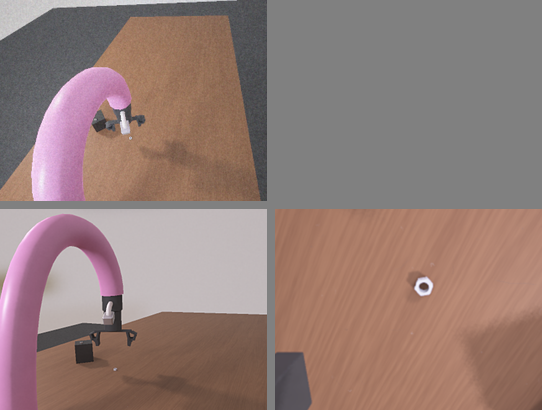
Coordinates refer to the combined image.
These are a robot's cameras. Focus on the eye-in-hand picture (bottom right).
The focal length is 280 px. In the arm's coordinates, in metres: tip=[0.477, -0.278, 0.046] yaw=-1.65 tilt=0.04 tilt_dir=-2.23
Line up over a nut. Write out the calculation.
Nut: pixel (424, 291)
Spot straight below the gripper: (428, 302)
Error right in the image ≈ -0.003 m
Error up in the image ≈ 0.009 m
Image right, in the arm's axes = (cos(yaw), sin(yaw)) = (cos(-1.65), sin(-1.65)) = (-0.079, -0.997)
Image up, in the arm's axes = (-sin(yaw), cos(yaw)) = (0.997, -0.079)
Move = error right × image right + error up × image up = -0.003 × (-0.079, -0.997) + 0.009 × (0.997, -0.079) = (0.009, 0.002) m
Target = tip + move = (0.477, -0.278) + (0.009, 0.002) = (0.486, -0.276) m
Length of the move = √(0.009² + 0.002²) = 0.009 m
Lined up already (within 0.02 m)? 0.009 < 0.02, so yes
